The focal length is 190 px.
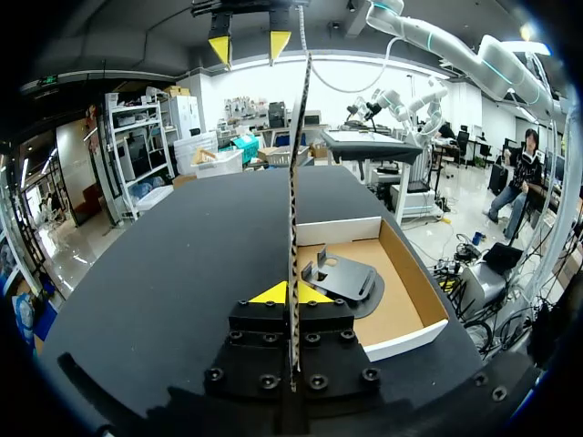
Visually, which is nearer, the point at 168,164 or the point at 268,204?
the point at 268,204

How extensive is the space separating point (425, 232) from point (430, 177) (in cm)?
75.4

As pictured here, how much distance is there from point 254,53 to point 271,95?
4.043 feet

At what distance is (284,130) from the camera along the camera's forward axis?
13.730 ft

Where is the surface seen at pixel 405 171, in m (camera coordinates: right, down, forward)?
(0.861, -0.324, 1.266)

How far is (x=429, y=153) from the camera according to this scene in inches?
57.79

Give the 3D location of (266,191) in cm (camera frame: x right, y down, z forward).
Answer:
(-7.2, -6.0, 51.2)

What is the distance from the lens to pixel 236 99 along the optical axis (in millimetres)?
4222

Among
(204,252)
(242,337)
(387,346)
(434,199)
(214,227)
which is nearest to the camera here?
(242,337)

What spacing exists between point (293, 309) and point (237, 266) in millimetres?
204

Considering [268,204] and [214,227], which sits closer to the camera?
[214,227]

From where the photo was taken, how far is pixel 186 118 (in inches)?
130.47

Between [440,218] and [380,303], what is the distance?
203.3 cm

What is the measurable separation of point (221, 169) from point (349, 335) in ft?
4.164

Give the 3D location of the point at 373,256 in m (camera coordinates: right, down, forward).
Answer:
(0.115, 0.061, 0.255)

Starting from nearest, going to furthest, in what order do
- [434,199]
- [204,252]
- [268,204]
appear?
1. [204,252]
2. [268,204]
3. [434,199]

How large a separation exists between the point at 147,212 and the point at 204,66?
5.034 m

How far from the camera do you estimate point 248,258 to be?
0.911ft

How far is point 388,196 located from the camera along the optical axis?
69.92 inches

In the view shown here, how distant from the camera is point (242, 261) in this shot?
0.271 m

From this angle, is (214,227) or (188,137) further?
(188,137)

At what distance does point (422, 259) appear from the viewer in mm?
1201

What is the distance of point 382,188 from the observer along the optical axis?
1886 mm
